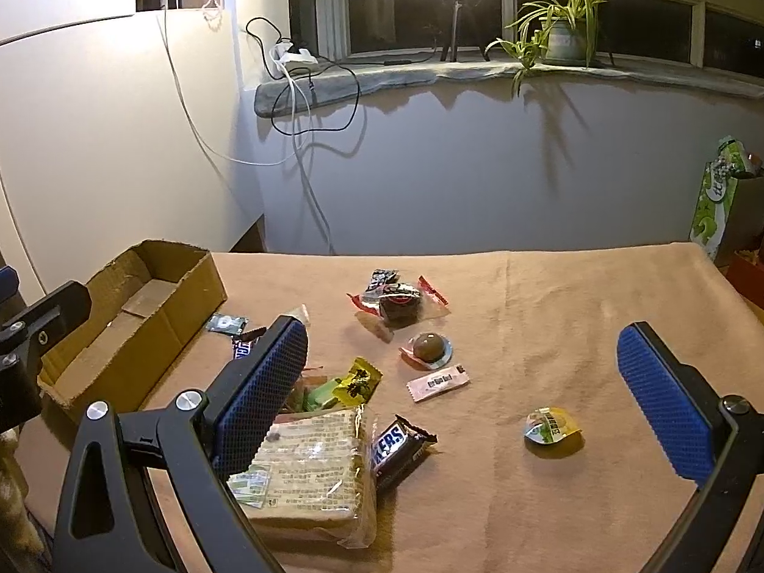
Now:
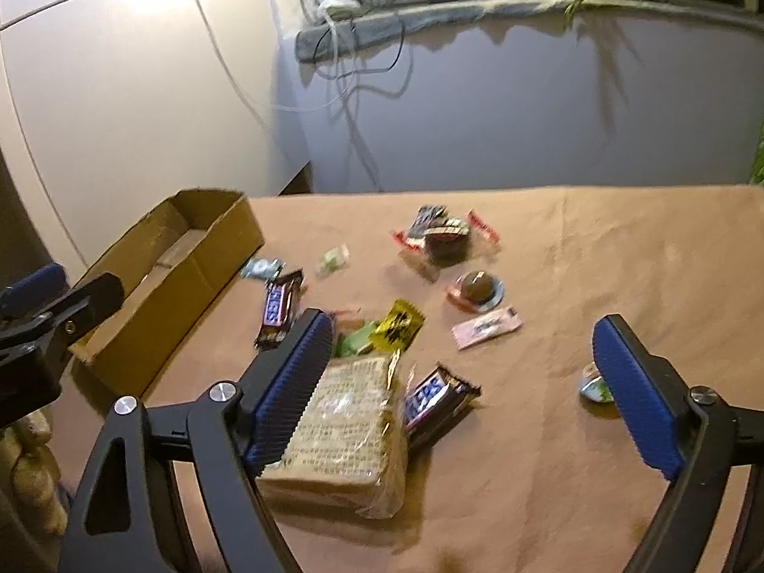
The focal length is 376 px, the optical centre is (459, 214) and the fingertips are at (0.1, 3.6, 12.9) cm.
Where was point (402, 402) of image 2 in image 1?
[369, 449]
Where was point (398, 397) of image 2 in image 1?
[365, 444]
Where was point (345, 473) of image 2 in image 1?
[325, 510]
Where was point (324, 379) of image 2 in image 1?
[298, 429]
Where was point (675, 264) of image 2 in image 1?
[612, 321]
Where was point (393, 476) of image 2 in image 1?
[366, 511]
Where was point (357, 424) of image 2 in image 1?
[332, 468]
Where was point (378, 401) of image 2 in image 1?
[348, 448]
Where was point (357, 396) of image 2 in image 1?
[329, 444]
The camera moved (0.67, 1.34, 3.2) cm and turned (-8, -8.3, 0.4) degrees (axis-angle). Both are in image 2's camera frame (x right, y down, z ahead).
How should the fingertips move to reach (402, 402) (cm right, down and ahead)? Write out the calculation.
Match in image 1: (369, 449)
Lens distortion: too large to triangulate
Depth by eye ≈ 18.4 cm
Right of the camera ≈ -3.1 cm
Down from the camera ≈ 10.2 cm
From the fingertips = (right, down, depth) - fingertips = (-3.1, 10.2, 18.4) - (0.1, 3.6, 12.9) = (-3.2, 6.6, 5.5) cm
If I closed now, would that point be between the fingertips? no
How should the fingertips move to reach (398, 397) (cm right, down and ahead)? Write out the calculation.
Match in image 1: (365, 444)
Lens distortion: too large to triangulate
Depth by eye ≈ 18.2 cm
Right of the camera ≈ -3.3 cm
Down from the camera ≈ 9.8 cm
From the fingertips = (right, down, depth) - fingertips = (-3.3, 9.8, 18.2) - (0.1, 3.6, 12.9) = (-3.4, 6.2, 5.3) cm
If I closed now, would that point be between the fingertips? no
